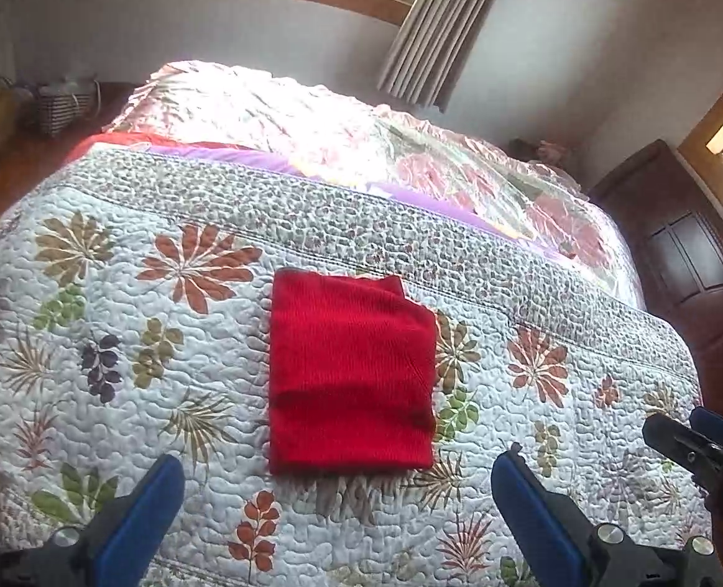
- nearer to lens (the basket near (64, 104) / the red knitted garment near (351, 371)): red knitted garment
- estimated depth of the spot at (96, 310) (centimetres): 43.1
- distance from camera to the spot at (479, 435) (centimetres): 51.5
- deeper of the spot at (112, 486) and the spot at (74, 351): spot at (74, 351)
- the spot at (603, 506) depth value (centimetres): 53.4
